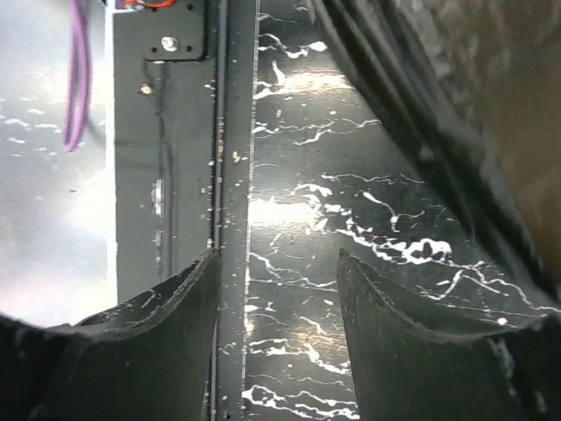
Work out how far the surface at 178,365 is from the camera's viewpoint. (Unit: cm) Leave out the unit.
8.6

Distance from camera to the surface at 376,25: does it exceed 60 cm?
no

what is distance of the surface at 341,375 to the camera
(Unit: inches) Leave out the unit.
14.5

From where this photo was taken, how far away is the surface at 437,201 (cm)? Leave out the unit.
32.6

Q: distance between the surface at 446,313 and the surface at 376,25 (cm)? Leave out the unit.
31.5

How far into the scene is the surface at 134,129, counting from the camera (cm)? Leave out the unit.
37.9

